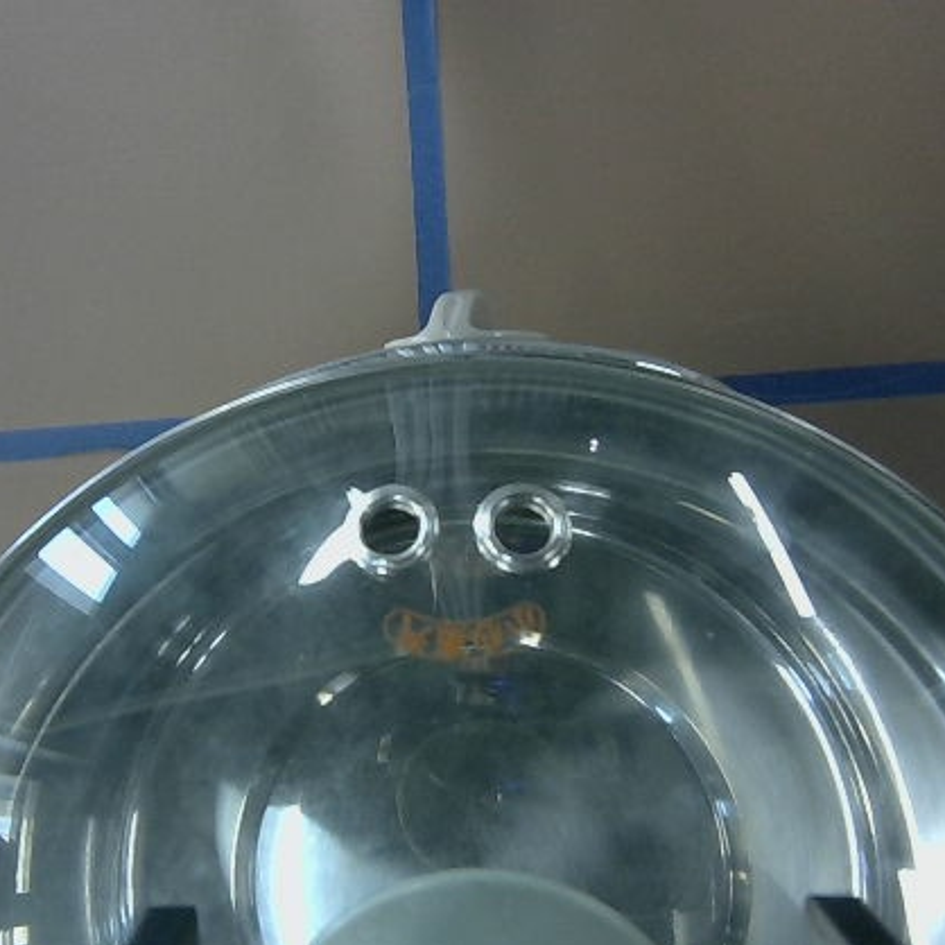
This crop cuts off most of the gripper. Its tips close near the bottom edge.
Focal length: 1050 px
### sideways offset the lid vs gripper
0.008 metres right.

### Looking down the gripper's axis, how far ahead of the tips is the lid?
0.041 metres.

